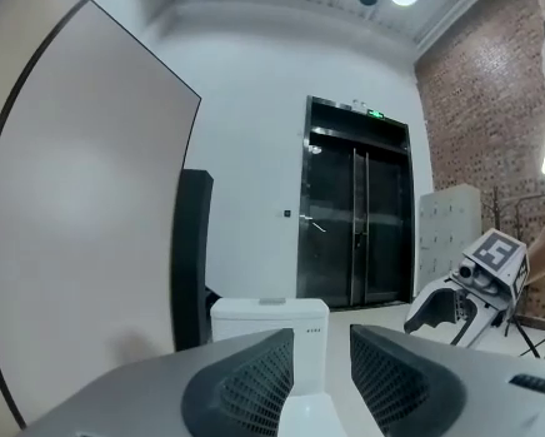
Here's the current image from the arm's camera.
Input: How far does the camera sit from the spot at (201, 229)?
Output: approx. 1.1 metres
Input: which one is more distant the spot at (408, 210) or the spot at (433, 207)
Output: the spot at (408, 210)
Input: Estimate the camera's range to the spot at (254, 311).
Output: approx. 0.5 metres
Input: What's the distance to the spot at (290, 223) from the camera position?
Output: approx. 2.5 metres
Input: Distance of the spot at (196, 135) from the lens?
Output: approx. 2.6 metres
Input: Quick one: depth of the spot at (436, 219)?
Output: approx. 2.1 metres
Input: What's the as-the-crow-flies distance from the spot at (254, 311) to the spot at (290, 223)?
Output: approx. 2.0 metres
